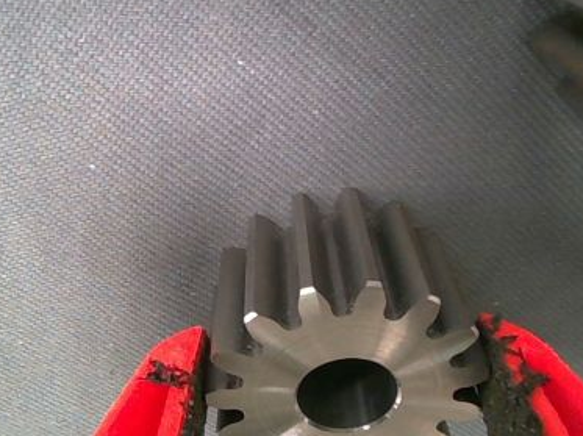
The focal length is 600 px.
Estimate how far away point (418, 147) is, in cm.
9.8
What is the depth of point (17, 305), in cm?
10.8
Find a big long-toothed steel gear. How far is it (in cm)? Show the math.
Position in the image: (343, 352)
Edges: (211, 330), (475, 339)
Size in pixels = √((475 − 211)² + (339 − 330)²) = 264 px
Actual size ≈ 3.7 cm
Depth = focal length × actual size / size in pixels = 600 × 3.7 / 264 = 8.4 cm
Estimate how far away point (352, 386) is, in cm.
9.3
